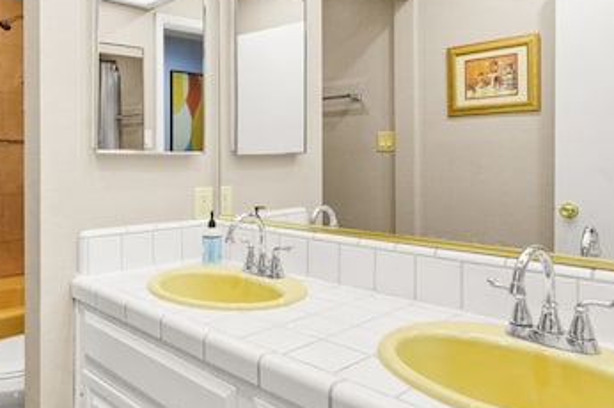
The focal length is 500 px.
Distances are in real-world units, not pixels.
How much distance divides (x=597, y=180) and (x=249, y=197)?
1.11 m

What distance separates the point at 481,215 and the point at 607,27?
1.60ft

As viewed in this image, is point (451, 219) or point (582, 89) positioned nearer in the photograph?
point (582, 89)

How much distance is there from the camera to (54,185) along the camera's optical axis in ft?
4.77

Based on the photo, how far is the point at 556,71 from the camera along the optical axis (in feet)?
3.86

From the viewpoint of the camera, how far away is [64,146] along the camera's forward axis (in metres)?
1.47

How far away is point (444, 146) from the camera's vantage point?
54.0 inches

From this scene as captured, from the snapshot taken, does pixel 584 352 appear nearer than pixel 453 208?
Yes

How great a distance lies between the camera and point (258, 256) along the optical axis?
1608mm

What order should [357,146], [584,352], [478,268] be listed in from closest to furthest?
1. [584,352]
2. [478,268]
3. [357,146]

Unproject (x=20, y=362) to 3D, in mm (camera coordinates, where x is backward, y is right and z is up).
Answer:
(-1849, -1092, -599)

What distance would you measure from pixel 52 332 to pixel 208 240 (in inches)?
22.4

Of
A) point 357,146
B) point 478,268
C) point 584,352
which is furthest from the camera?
point 357,146

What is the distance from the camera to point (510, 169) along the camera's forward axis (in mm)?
1275

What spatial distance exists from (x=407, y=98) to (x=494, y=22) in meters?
0.28

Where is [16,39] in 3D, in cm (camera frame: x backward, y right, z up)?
(-292, -186, 105)

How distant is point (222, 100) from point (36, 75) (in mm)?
704

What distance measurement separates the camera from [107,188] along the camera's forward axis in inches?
63.1

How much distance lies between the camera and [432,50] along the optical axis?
4.40ft

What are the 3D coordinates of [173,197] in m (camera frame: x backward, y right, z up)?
(-1.81, -0.50, 0.03)

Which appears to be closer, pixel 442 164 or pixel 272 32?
pixel 442 164

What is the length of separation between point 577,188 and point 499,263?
233mm

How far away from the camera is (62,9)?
1.43 metres
